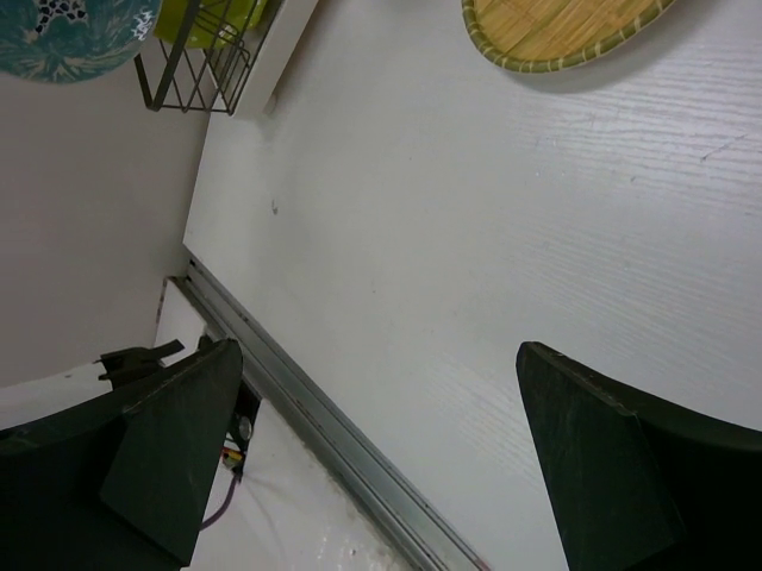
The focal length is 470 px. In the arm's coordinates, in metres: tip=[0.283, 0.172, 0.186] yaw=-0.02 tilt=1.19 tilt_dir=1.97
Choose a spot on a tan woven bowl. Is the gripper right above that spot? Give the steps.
Tan woven bowl: at (528, 36)
Going straight down, the gripper lands at: (601, 353)
Gap right in the picture ≈ -0.023 m
Gap up in the picture ≈ 0.209 m
Picture right, in the arm's axes = (cos(yaw), sin(yaw)) = (cos(-0.02), sin(-0.02)) = (1.000, -0.020)
Picture up, in the arm's axes = (-sin(yaw), cos(yaw)) = (0.020, 1.000)
Move = gap right × picture right + gap up × picture up = -0.023 × (1.000, -0.020) + 0.209 × (0.020, 1.000) = (-0.019, 0.209) m
Goal = tip + move = (0.283, 0.172) + (-0.019, 0.209) = (0.264, 0.381) m
Distance to move = √((-0.019)² + 0.209²) = 0.210 m
Lined up (within 0.02 m)? 0.210 ≥ 0.02, so no
